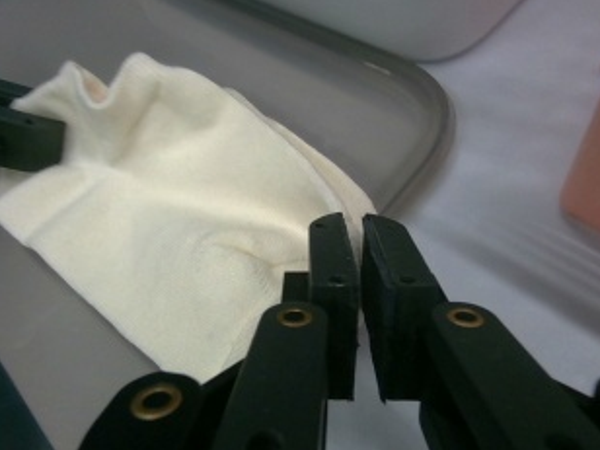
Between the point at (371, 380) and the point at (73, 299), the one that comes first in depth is the point at (371, 380).
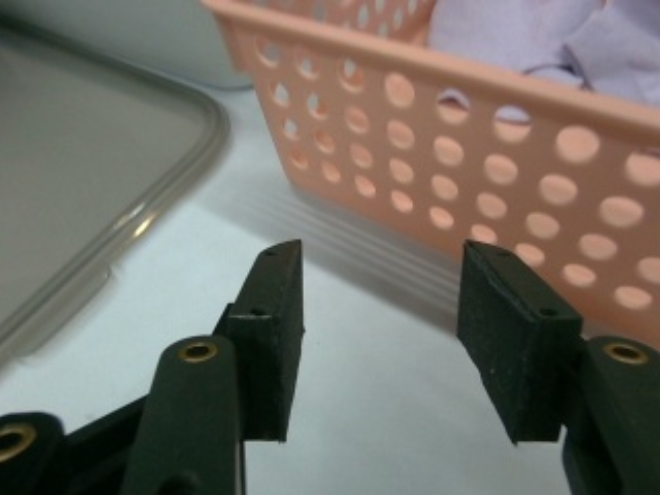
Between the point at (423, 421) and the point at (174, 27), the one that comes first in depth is the point at (423, 421).
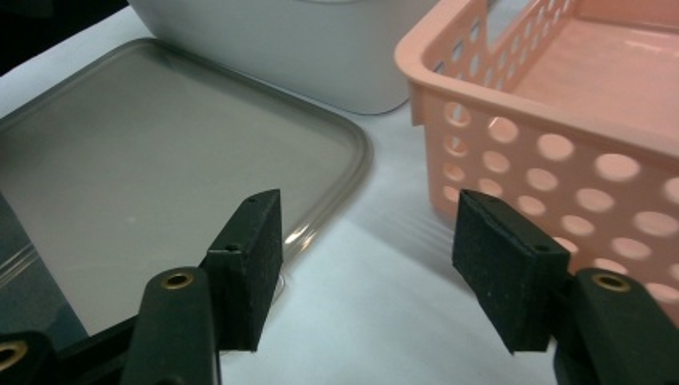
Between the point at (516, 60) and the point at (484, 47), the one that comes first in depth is the point at (484, 47).
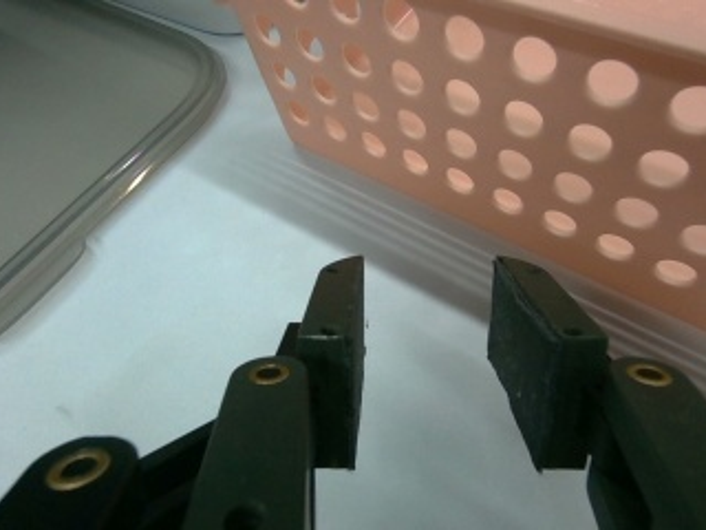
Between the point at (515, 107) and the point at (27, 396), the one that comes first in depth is the point at (515, 107).
